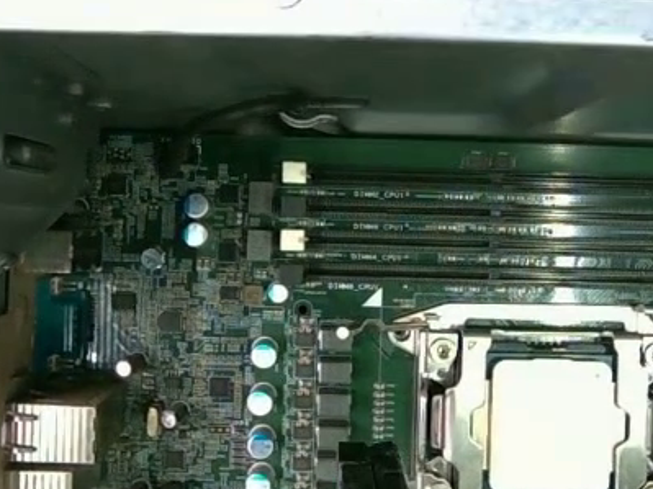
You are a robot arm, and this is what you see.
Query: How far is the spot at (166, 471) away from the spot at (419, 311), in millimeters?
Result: approximately 98 mm
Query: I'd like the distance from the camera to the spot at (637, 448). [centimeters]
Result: approximately 21.1 cm
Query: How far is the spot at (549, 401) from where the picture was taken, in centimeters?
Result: approximately 20.8 cm
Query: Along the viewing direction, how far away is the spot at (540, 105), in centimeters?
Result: approximately 16.6 cm
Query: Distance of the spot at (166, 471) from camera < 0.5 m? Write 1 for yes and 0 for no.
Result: 1
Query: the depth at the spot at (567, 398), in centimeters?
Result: approximately 20.9 cm
